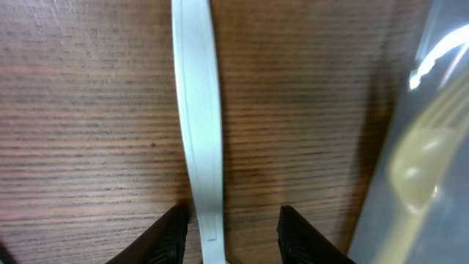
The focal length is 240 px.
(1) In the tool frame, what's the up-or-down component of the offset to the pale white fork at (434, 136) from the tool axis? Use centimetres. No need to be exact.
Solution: Approximately 3 centimeters up.
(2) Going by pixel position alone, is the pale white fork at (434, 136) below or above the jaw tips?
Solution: The pale white fork at (434, 136) appears above the jaw tips in the image.
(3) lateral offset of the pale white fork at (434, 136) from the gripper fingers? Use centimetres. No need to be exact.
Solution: Looks like 8 centimeters right.
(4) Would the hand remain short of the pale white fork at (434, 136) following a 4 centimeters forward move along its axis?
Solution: No.
